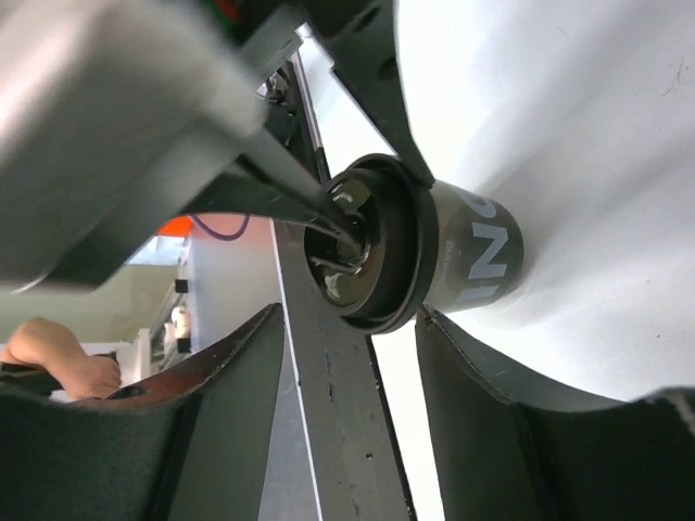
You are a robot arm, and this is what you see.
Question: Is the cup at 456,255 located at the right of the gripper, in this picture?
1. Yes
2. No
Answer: 1

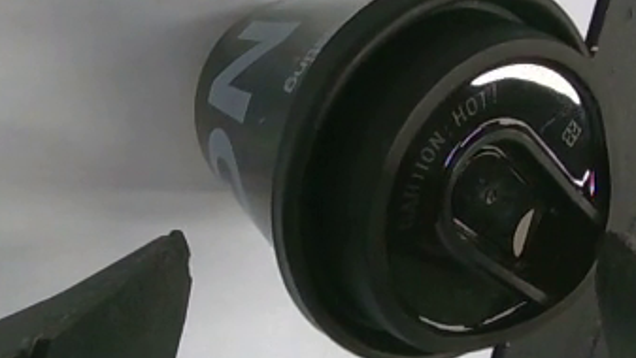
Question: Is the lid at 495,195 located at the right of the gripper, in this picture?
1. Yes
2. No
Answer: 1

